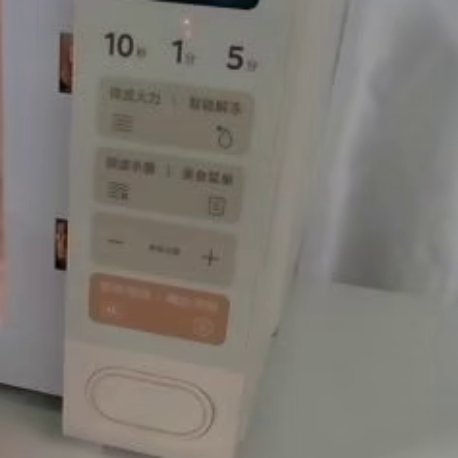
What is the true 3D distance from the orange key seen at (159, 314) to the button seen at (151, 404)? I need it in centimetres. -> Approximately 4.6 centimetres.
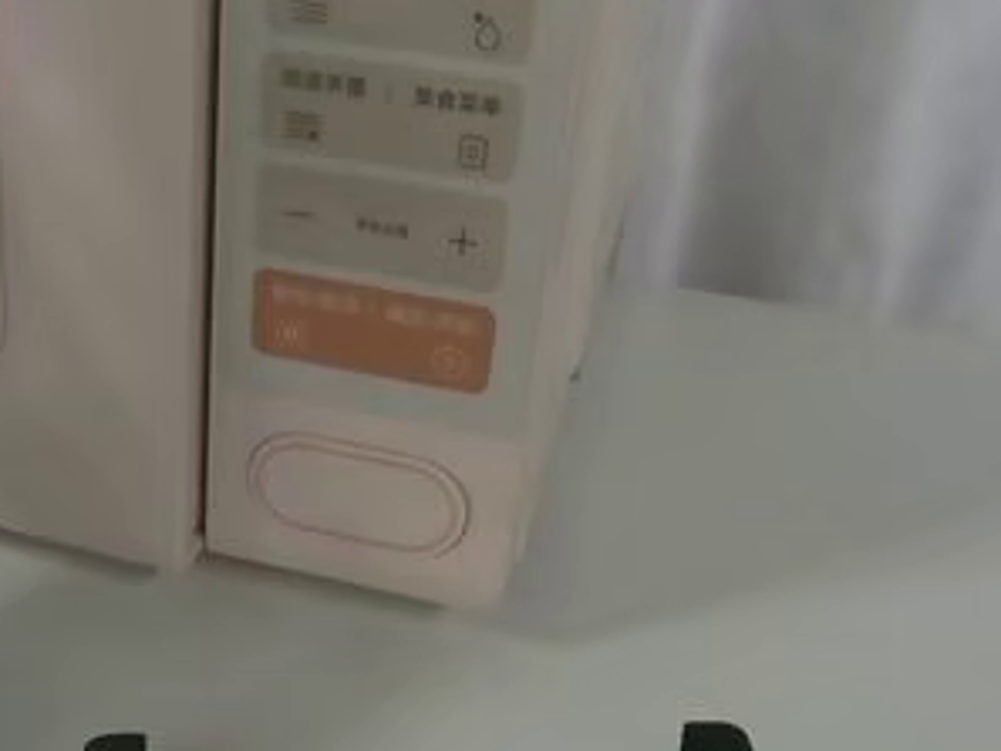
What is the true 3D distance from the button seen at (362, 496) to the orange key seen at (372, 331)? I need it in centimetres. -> Approximately 4.7 centimetres.
